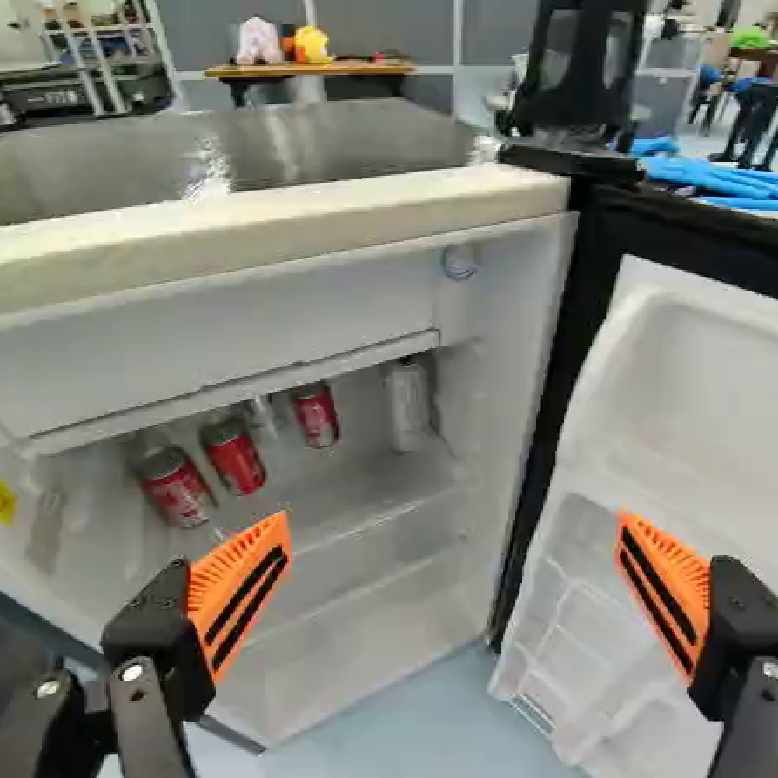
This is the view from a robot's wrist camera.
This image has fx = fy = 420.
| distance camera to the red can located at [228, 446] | 515 mm |
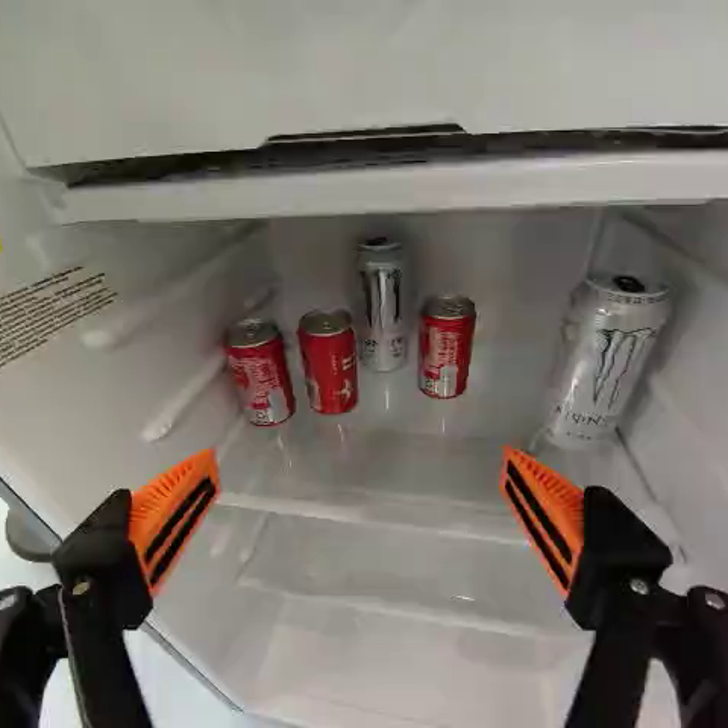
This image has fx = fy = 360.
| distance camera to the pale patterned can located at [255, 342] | 339 mm |
